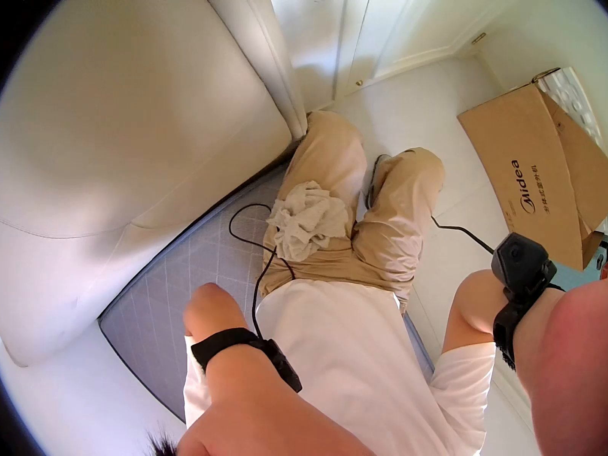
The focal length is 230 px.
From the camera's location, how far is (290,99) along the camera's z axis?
340 mm

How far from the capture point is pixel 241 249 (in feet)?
2.297

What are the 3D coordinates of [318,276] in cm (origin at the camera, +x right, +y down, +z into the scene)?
(3.2, 11.2, 53.5)

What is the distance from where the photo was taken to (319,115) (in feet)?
1.635

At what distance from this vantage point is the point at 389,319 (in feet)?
1.277

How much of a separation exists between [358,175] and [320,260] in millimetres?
227

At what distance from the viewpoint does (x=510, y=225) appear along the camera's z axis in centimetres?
93.2

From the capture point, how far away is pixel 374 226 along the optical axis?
22.15 inches

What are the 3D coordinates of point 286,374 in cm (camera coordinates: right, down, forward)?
(-2.0, 14.2, 19.6)

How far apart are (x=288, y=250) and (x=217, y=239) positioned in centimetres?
30.7

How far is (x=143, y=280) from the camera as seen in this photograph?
0.741 meters

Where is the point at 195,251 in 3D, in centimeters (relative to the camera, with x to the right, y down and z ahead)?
(-35.7, 7.4, 70.7)

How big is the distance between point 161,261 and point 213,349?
69.7 centimetres

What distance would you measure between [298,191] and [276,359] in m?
0.334

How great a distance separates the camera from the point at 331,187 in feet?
1.675

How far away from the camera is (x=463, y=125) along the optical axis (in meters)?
0.928
